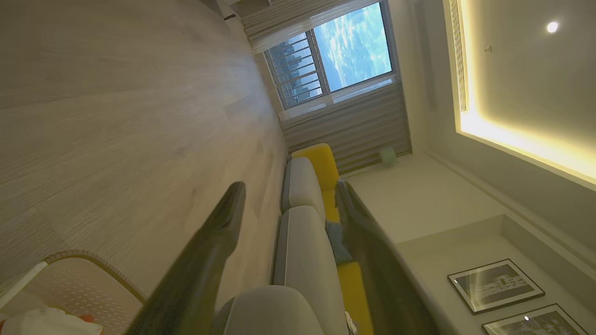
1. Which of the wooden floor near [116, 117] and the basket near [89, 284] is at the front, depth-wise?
the basket
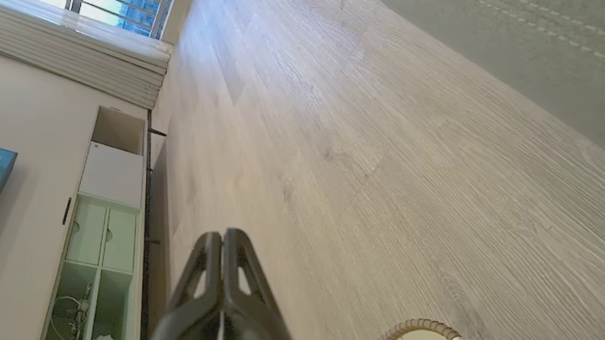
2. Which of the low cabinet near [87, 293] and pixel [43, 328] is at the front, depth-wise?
pixel [43, 328]
